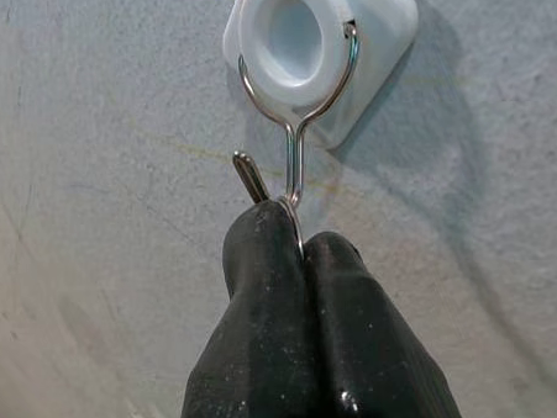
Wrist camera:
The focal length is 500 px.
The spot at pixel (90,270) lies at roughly 25.9 centimeters from the camera.
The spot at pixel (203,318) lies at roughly 19.7 centimeters from the camera.
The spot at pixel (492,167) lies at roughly 9.8 centimeters from the camera.
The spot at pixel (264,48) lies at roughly 11.4 centimeters from the camera.
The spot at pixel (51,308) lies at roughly 34.1 centimeters from the camera.
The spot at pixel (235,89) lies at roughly 13.4 centimeters from the camera.
